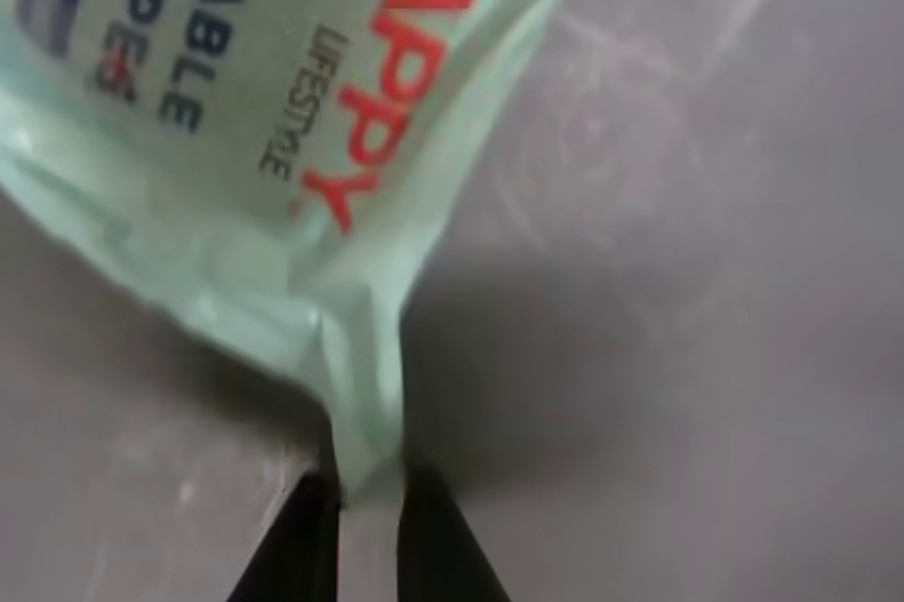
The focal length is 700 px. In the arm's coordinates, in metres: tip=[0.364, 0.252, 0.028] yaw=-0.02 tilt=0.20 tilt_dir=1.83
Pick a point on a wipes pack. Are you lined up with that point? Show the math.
Wipes pack: at (201, 108)
Going straight down, the gripper lands at: (350, 496)
Error right in the image ≈ -0.017 m
Error up in the image ≈ 0.054 m
Image right, in the arm's axes = (cos(yaw), sin(yaw)) = (cos(-0.02), sin(-0.02)) = (1.000, -0.020)
Image up, in the arm's axes = (-sin(yaw), cos(yaw)) = (0.020, 1.000)
Move = error right × image right + error up × image up = -0.017 × (1.000, -0.020) + 0.054 × (0.020, 1.000) = (-0.016, 0.054) m
Goal = tip + move = (0.364, 0.252) + (-0.016, 0.054) = (0.348, 0.306) m
Distance to move = √((-0.016)² + 0.054²) = 0.056 m
Lined up (within 0.02 m)? 0.056 ≥ 0.02, so no
